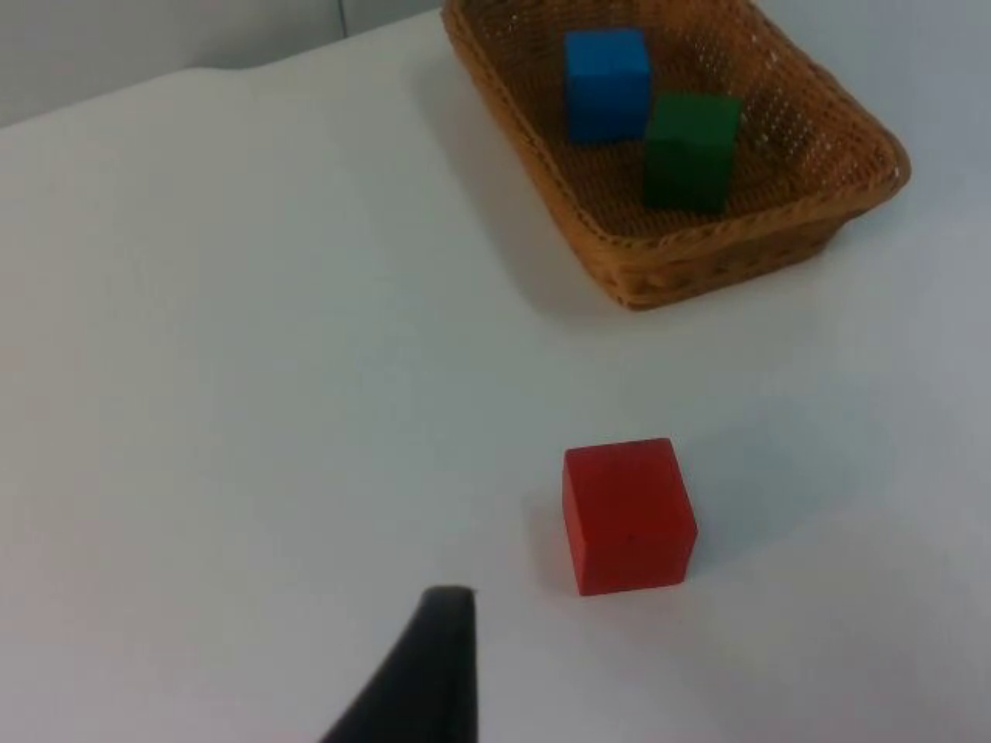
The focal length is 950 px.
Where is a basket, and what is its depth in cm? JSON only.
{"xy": [816, 161], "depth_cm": 57.9}
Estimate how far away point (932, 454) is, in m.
0.481
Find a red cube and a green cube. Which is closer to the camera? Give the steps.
Red cube: at (627, 510), depth ≈ 40.8 cm
Green cube: at (689, 146), depth ≈ 54.6 cm
Compare the depths: 40.8 < 54.6
Closer: red cube
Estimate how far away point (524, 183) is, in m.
0.626
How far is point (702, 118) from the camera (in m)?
0.559
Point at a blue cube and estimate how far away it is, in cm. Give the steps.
Location: (607, 62)
Endpoints: (565, 88), (650, 82)
Size in pixels = √((650 − 565)² + (88 − 82)²) = 85 px
Physical size ≈ 5.3 cm
Distance from the camera = focal length × physical size / size in pixels = 950 × 5.3 / 85 = 59.2 cm
